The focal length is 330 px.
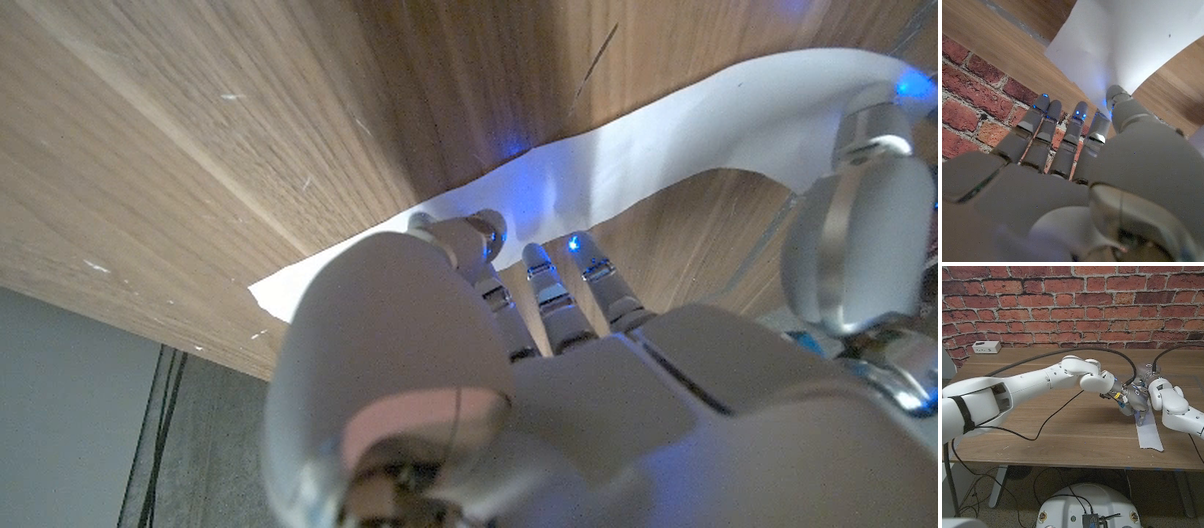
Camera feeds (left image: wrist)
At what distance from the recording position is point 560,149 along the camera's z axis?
0.156m

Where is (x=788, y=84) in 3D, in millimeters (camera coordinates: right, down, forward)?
(163, -87, 163)

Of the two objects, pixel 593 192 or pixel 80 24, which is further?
pixel 593 192

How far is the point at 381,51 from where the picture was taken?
0.360 feet

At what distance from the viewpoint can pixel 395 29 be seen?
106 mm

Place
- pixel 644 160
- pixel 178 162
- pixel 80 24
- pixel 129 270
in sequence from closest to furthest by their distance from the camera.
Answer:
pixel 80 24
pixel 178 162
pixel 129 270
pixel 644 160

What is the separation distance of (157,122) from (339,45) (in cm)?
6.5

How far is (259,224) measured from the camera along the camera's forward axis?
0.472ft

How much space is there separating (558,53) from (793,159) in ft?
0.631

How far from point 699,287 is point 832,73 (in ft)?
0.613

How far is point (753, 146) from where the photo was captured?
0.623 ft

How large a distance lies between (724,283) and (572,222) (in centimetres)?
22.9

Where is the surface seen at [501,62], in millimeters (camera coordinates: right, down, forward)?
(15, -72, 122)

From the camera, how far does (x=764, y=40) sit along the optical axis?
142 millimetres

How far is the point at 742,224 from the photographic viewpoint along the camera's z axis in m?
0.248

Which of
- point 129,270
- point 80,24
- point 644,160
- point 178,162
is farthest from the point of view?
point 644,160

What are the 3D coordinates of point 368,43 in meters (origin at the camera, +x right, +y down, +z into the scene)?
(-0.031, -0.069, 0.107)

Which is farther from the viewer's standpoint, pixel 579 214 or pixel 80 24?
pixel 579 214

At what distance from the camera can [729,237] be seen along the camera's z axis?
0.256 m

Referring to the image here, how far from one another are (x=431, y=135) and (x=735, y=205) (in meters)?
0.223

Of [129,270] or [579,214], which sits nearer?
[129,270]

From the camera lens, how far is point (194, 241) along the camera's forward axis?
0.142 meters

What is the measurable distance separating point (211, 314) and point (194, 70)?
11.9cm
